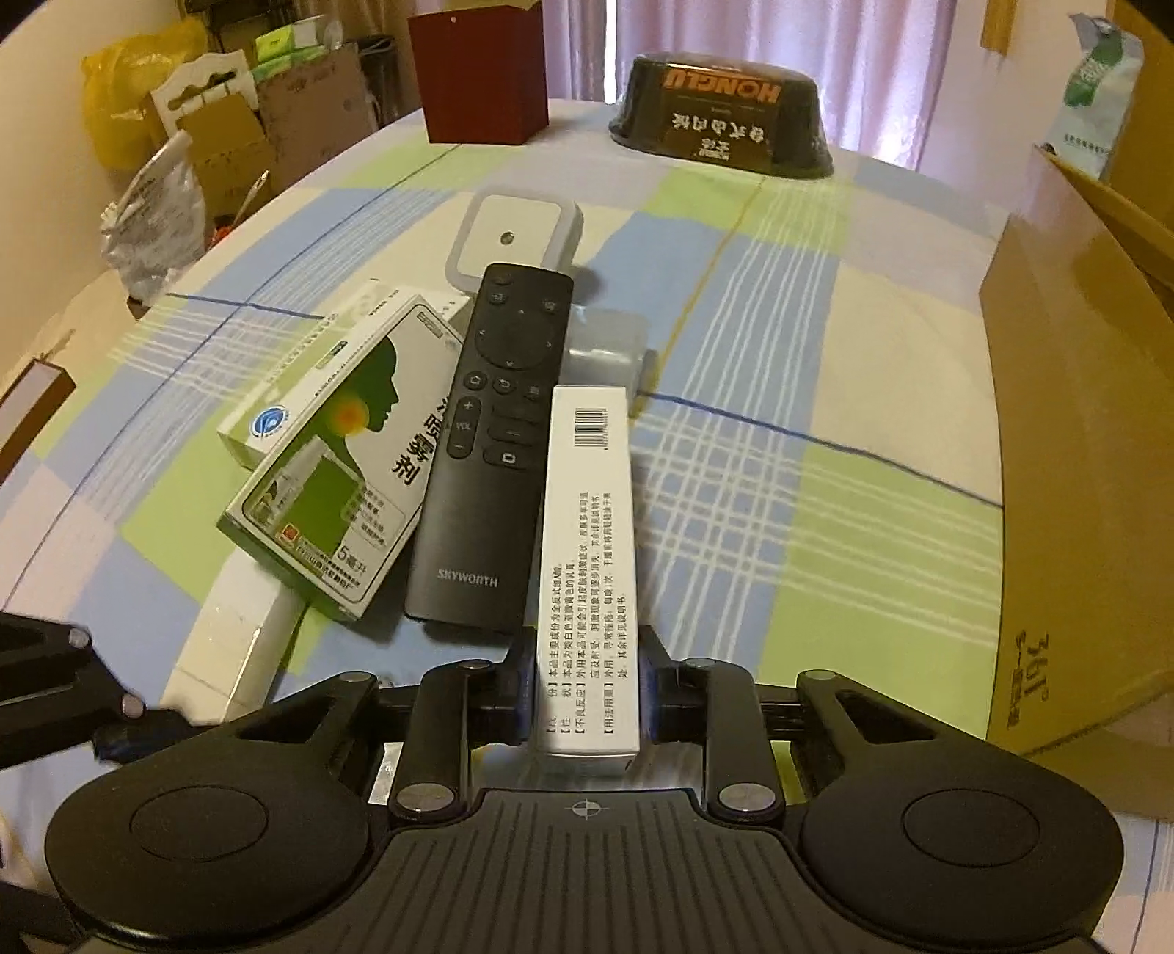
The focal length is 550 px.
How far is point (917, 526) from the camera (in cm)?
19.8
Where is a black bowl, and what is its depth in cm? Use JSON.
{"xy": [723, 114], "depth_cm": 36.4}
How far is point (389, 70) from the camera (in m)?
1.200
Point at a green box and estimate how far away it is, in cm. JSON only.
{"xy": [338, 470], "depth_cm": 16.5}
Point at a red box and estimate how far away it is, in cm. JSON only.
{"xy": [478, 74], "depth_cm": 37.1}
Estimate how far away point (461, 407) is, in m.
0.190
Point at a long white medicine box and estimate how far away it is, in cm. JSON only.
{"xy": [591, 551], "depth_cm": 13.9}
